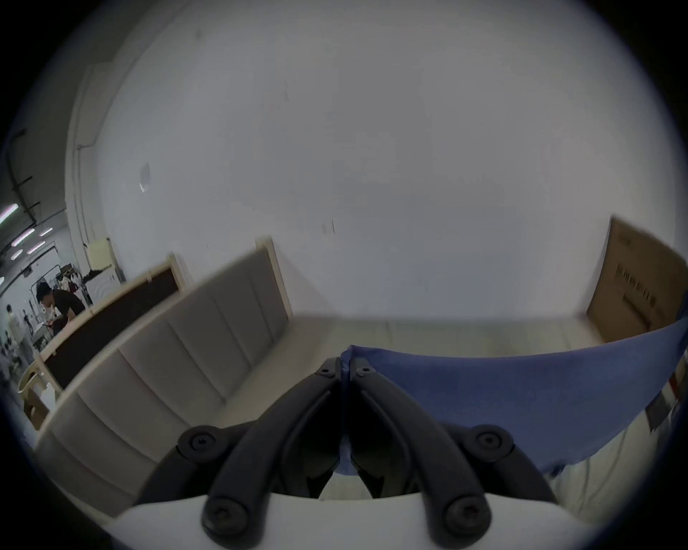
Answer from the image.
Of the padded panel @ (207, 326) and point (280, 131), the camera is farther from point (280, 131).
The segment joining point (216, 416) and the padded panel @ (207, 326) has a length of 291 mm.
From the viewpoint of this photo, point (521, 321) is 607 mm away.
